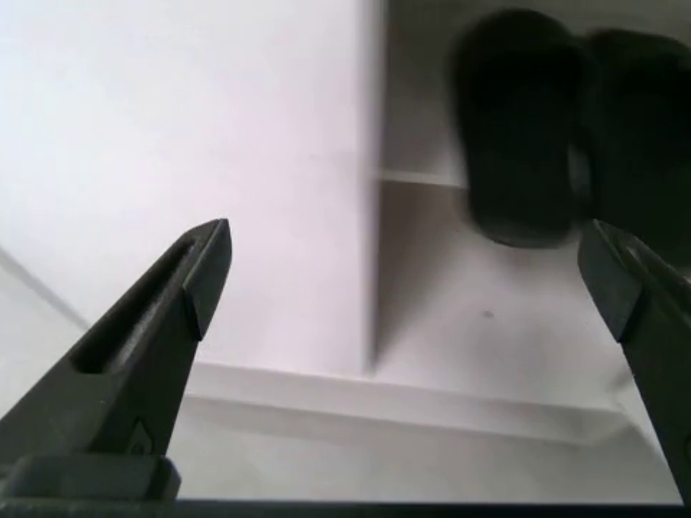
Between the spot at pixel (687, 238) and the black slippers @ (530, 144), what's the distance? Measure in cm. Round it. Around 11 cm.
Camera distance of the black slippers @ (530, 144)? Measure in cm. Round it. Close to 32 cm.
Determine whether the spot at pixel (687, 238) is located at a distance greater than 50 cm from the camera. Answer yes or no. No
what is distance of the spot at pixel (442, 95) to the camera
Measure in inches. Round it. It's 16 in away.
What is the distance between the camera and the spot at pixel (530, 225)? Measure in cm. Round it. It's 29 cm away.
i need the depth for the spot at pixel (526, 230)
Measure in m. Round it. The camera is 0.29 m from the spot at pixel (526, 230).
